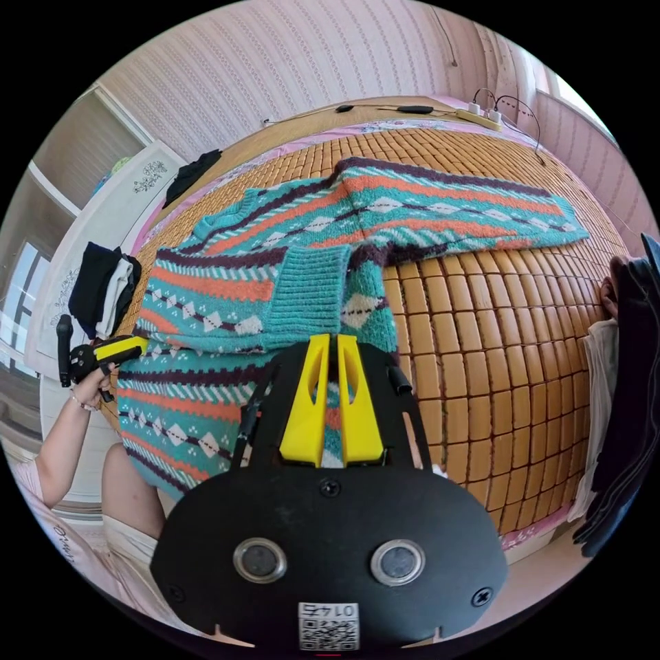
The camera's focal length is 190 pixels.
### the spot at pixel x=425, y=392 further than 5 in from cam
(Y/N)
Y

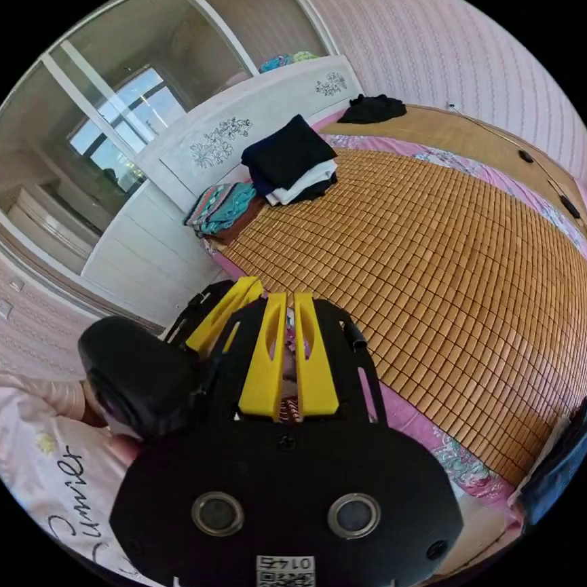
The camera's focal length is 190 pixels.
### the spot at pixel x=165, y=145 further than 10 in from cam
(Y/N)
Y

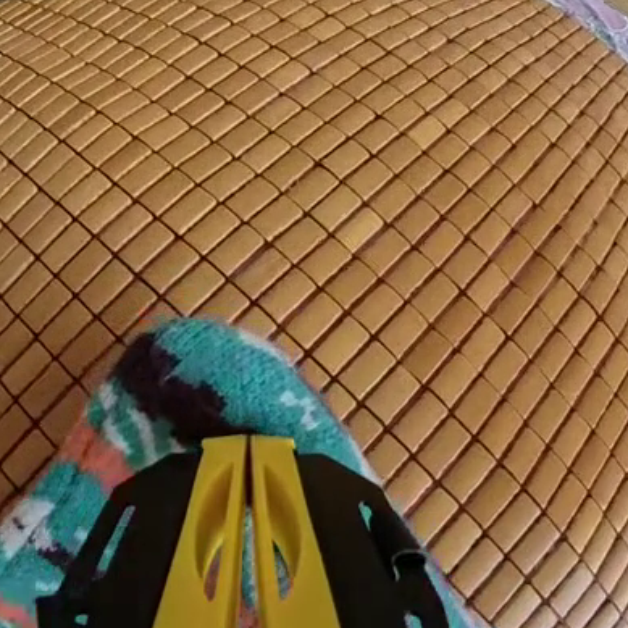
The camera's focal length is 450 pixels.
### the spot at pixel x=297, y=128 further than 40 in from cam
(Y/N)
N

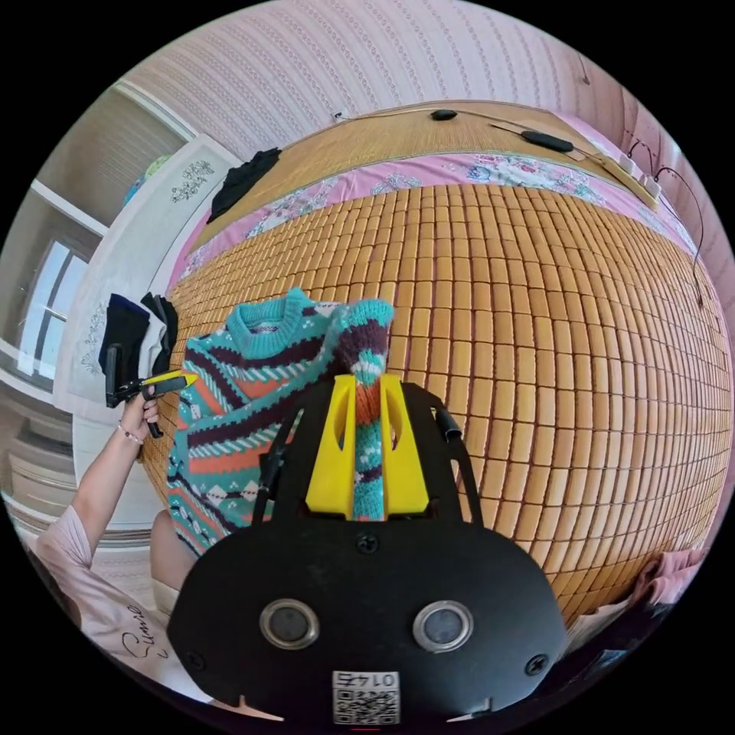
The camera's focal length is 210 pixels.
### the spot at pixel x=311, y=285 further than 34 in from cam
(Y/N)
N

